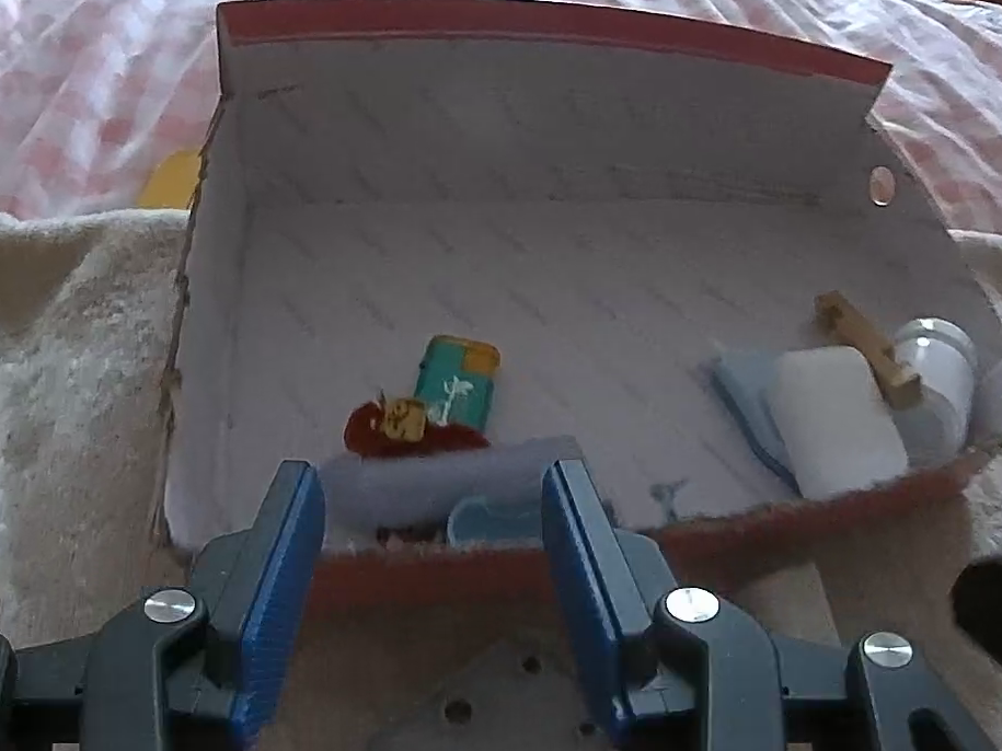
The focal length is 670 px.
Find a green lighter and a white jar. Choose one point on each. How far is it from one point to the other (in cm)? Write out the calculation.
Green lighter: pixel (458, 383), depth ≈ 20.4 cm
White jar: pixel (936, 370), depth ≈ 18.6 cm
Difference in the image plane ≈ 16.6 cm
Depth difference = 20.4 - 18.6 = 1.8 cm
Straight-line distance = sqrt(difference in the image plane^2 + depth difference^2) = sqrt(16.6^2 + 1.8^2) = 16.7 cm
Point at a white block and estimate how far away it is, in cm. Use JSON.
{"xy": [836, 425], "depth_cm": 17.8}
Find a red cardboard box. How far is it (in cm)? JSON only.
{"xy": [819, 520], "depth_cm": 15.8}
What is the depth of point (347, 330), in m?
0.229
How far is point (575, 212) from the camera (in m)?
0.277
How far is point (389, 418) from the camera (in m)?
0.181
